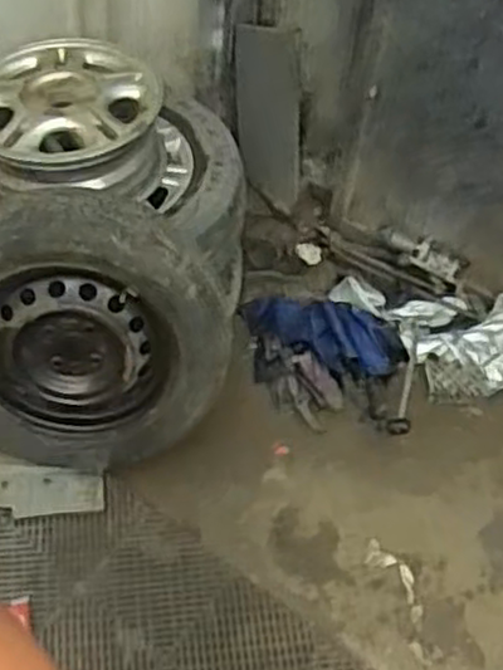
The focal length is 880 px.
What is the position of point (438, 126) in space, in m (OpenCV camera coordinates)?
(0.380, -0.426, 1.803)

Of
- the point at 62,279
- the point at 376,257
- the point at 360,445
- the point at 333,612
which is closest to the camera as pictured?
the point at 62,279

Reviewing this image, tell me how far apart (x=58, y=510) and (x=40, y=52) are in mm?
890

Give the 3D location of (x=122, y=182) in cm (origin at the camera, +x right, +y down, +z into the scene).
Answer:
(-23.9, -28.2, 162.4)

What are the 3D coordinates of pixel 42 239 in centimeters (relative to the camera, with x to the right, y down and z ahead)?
(-33.5, -15.3, 139.8)

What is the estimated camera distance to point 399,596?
65.22 inches

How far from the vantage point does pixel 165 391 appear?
1621 millimetres

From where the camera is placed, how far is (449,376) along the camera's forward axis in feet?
6.348

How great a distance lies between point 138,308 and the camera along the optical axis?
150.1 centimetres

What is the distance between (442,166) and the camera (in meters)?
1.876

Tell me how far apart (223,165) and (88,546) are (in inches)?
30.68

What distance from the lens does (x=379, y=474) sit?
179.5 cm

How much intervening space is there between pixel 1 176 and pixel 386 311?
2.868ft

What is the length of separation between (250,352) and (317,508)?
0.379 metres

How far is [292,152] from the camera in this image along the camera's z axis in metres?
2.224

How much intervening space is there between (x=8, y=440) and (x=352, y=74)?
3.304 ft

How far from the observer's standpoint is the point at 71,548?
1621 mm

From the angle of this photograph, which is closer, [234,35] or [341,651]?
[341,651]

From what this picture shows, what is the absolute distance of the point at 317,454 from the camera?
1822mm

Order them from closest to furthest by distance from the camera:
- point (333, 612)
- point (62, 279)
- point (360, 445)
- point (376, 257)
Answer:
point (62, 279)
point (333, 612)
point (360, 445)
point (376, 257)

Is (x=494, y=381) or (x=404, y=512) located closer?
(x=404, y=512)

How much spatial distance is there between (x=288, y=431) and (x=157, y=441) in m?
0.299

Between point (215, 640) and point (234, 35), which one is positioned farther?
point (234, 35)
